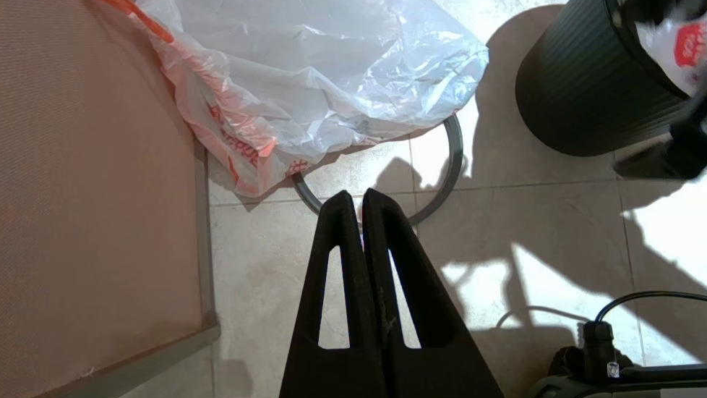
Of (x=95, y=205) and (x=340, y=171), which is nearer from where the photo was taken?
(x=95, y=205)

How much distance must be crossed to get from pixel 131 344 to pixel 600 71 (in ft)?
1.773

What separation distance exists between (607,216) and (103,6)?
2.260 ft

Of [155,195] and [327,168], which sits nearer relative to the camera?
[155,195]

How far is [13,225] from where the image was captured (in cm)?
27.6

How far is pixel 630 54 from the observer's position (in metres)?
0.463

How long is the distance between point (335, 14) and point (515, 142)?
32.1 cm

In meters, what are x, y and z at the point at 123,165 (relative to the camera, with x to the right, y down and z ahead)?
(-0.213, -0.031, 0.419)

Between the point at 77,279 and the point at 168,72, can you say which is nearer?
the point at 77,279

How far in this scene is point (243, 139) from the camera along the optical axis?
20.06 inches

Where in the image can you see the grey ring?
(455, 156)

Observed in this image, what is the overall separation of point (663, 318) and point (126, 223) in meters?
0.726

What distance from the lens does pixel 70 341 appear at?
32.9cm

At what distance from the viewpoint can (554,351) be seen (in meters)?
0.675

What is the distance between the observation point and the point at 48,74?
1.039 ft

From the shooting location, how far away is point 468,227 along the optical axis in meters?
0.695

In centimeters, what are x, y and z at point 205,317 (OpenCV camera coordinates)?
(-20.4, 16.0, 62.2)

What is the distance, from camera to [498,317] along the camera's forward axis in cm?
67.6
